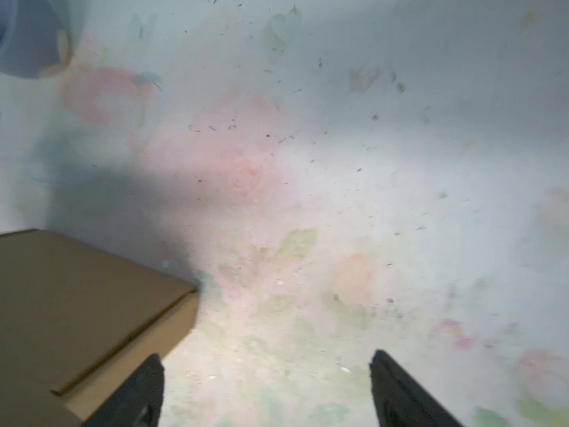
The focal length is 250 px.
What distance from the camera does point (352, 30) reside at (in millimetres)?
264

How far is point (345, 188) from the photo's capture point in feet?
0.852

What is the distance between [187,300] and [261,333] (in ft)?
0.293

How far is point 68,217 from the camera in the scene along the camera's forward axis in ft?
1.130

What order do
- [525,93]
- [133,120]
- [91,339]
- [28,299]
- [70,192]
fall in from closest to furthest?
[91,339], [28,299], [525,93], [133,120], [70,192]

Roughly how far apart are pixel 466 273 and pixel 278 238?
17.1cm

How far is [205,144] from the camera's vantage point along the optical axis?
29.7 cm

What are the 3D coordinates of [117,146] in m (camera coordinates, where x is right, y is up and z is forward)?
(-0.230, 0.086, 0.327)

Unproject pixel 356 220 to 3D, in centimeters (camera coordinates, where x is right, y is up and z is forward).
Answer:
(6.9, -0.7, 25.6)

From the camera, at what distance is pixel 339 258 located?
25.8 centimetres

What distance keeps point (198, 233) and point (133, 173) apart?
0.412ft

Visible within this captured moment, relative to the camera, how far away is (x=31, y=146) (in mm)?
367

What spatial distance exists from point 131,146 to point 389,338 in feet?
1.207

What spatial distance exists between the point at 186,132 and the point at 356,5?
0.221 m

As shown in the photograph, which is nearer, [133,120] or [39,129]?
[133,120]

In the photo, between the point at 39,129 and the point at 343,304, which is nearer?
the point at 343,304

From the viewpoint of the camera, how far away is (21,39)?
284mm

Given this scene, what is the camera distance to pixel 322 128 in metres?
0.267

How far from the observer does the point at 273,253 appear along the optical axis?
273 millimetres

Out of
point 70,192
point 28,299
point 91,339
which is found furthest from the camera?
point 70,192

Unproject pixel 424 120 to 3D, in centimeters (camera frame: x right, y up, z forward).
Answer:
(12.7, 8.0, 24.7)

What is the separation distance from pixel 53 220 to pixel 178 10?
0.333 meters

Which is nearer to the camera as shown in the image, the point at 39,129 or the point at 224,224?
the point at 224,224
